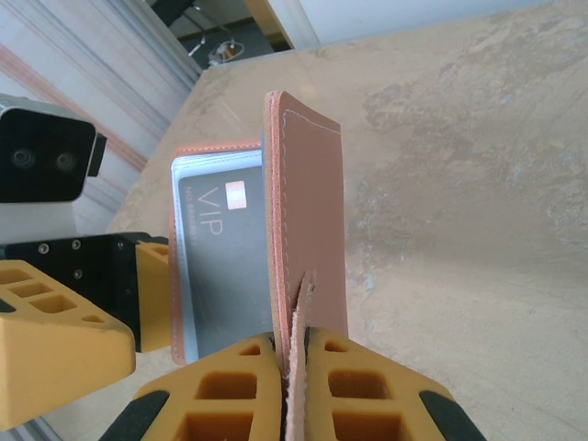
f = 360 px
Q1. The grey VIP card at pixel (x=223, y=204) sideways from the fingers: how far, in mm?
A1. 29 mm left

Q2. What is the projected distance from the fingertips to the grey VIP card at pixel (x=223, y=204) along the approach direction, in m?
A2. 0.066 m

